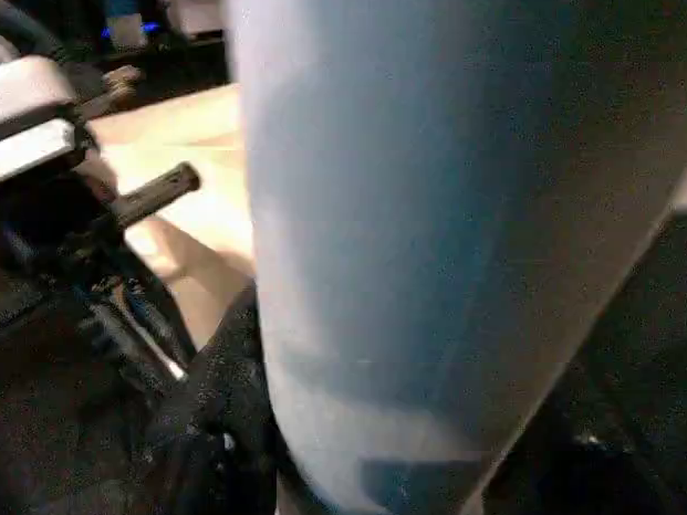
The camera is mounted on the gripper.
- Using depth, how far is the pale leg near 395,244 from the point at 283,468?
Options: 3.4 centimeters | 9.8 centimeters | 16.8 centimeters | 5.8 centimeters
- 5.8 centimeters
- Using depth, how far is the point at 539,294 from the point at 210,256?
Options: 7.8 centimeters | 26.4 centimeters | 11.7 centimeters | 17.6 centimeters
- 26.4 centimeters
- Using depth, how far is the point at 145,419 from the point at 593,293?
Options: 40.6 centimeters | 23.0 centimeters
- 23.0 centimeters
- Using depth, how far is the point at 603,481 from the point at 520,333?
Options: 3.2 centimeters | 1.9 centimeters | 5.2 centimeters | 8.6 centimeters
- 3.2 centimeters
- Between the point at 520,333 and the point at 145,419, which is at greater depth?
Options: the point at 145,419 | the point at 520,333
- the point at 145,419
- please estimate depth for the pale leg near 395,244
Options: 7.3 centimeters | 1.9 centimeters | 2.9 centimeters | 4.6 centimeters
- 4.6 centimeters
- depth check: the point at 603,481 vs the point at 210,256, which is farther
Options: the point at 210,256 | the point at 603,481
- the point at 210,256
